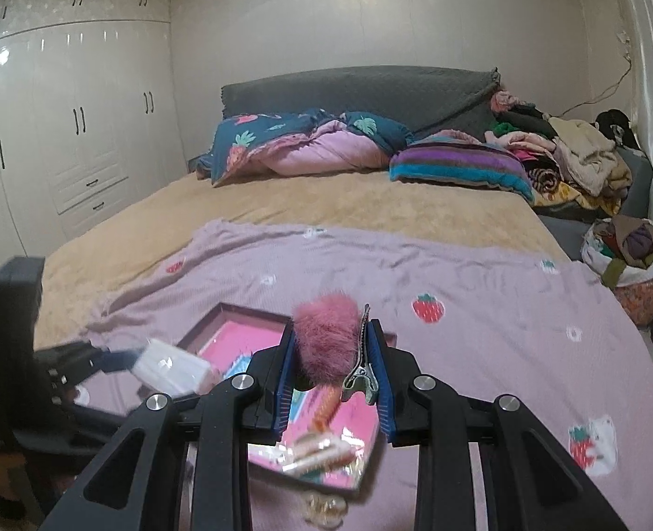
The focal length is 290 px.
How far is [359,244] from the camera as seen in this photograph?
2.182ft

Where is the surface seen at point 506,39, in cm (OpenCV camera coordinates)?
(130.7, -163.3, 126.9)

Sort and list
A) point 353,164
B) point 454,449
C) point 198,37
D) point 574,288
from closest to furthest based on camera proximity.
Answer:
point 454,449 → point 574,288 → point 353,164 → point 198,37

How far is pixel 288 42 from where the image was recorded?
1.820 m

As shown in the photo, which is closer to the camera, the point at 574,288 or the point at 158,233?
the point at 574,288

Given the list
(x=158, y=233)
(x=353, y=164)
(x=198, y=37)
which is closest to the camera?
(x=158, y=233)

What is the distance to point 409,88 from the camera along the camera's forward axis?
1650 millimetres

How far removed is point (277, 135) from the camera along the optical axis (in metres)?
1.249

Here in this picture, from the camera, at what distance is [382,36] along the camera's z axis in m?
1.618

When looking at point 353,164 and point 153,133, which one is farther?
point 153,133

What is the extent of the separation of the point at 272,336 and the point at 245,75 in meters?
2.468

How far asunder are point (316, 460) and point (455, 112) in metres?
2.036

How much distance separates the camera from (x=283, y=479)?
0.244 m

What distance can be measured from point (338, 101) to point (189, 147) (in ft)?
5.555

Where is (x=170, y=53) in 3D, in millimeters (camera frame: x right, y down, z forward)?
(-1634, -2153, 2002)

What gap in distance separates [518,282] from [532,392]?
10.77 inches

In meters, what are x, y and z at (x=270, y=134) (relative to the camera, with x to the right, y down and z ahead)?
(-0.271, -0.627, 1.257)

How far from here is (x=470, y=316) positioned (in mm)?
433

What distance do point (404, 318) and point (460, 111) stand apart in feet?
5.829

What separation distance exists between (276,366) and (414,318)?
39.8cm

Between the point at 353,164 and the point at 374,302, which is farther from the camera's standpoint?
the point at 353,164

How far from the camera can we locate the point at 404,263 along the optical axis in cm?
59.1

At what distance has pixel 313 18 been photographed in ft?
5.464
